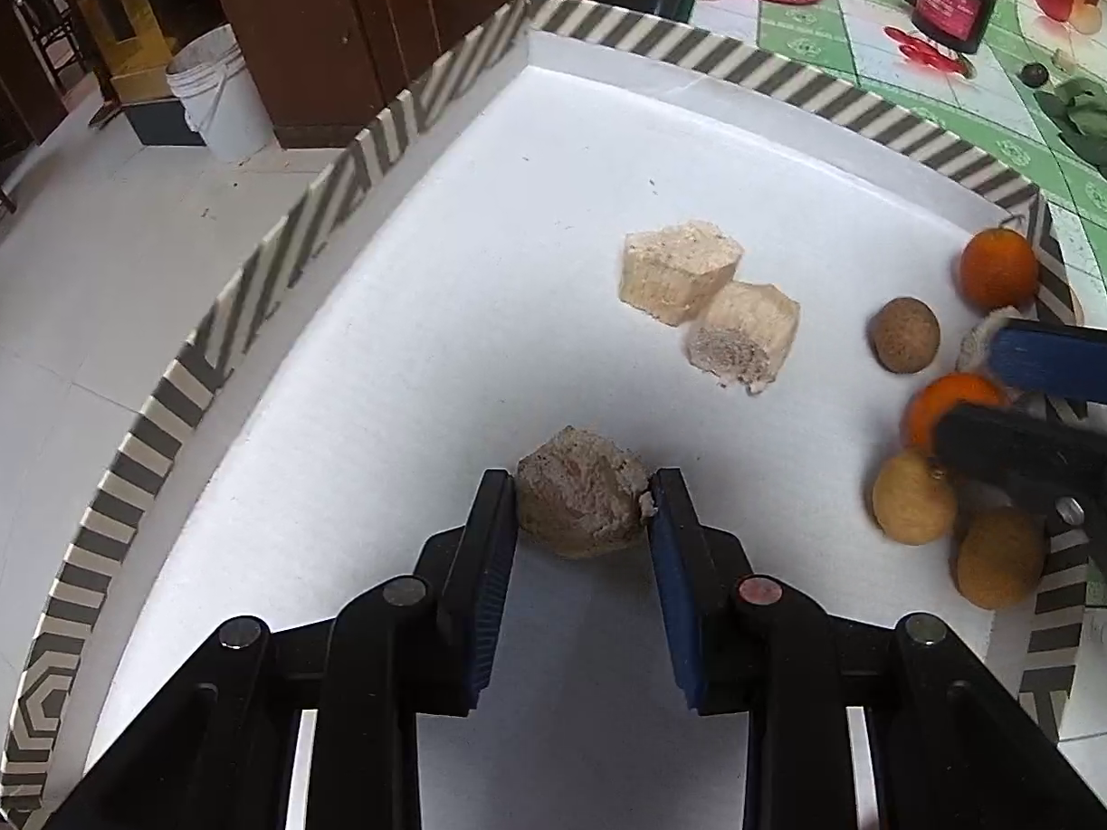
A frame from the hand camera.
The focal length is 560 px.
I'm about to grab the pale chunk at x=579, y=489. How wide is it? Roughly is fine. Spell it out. Three centimetres.
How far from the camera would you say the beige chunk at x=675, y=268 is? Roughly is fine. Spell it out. Fourteen centimetres.
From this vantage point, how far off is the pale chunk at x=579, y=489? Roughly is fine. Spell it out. Eleven centimetres.
